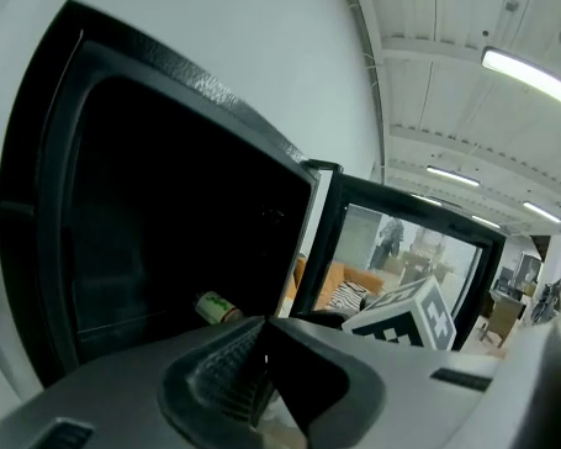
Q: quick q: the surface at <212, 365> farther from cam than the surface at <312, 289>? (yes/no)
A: no
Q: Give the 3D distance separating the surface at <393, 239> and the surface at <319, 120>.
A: 875 millimeters
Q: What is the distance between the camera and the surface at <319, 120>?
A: 952 millimeters
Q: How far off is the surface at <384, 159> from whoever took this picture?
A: 3407 millimeters
